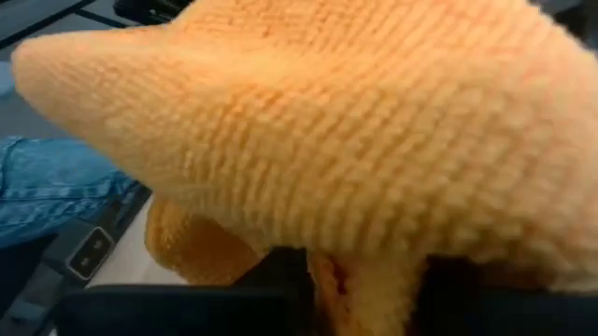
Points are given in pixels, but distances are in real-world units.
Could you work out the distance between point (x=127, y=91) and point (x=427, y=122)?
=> 0.066 m.
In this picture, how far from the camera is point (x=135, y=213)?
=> 0.330 m.
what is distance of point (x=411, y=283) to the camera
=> 0.059 m.
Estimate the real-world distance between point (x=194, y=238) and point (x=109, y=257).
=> 0.262 m.
